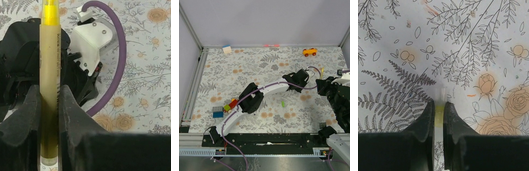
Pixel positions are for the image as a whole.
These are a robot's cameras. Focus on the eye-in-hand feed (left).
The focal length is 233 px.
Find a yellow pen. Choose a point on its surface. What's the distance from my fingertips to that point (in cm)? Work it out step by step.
Where the fingertips would meet: pixel (50, 90), depth ≈ 14.9 cm
Yellow pen: pixel (49, 54), depth ≈ 11.7 cm
Ahead = object depth - fingertip depth = 11.7 - 14.9 = -3.2 cm
Right of the fingertips ≈ 0.0 cm
Down from the fingertips ≈ -2.2 cm
Total distance = √(ahead² + right² + down²) = √((-3.2)² + 0.0² + (-2.2)²) = 3.9 cm
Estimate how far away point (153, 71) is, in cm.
43.9
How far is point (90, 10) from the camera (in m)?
0.323
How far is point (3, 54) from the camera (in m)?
0.263
